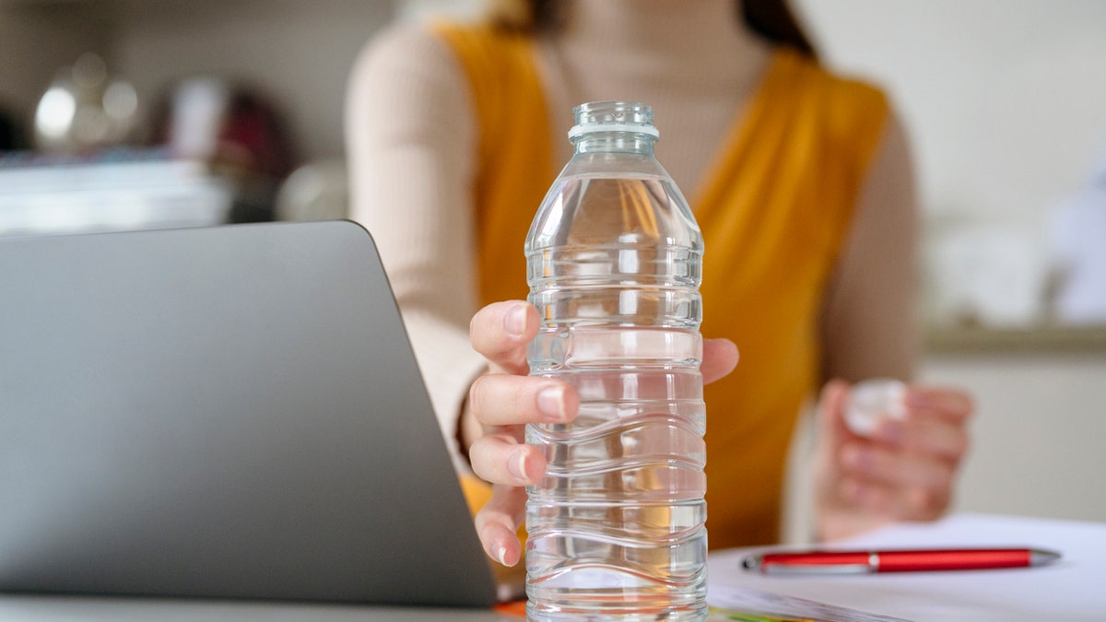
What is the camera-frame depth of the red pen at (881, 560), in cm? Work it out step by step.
Edge pixels: (741, 564), (1059, 558)
Actual size parallel to the image plane ≈ 18.9 cm
Size in pixels = √((1059 - 741)² + (564 - 558)²) = 318 px
Focal length ≈ 990 px
Distance from the camera = focal length · actual size / size in pixels = 990 · 18.9 / 318 = 58.8 cm
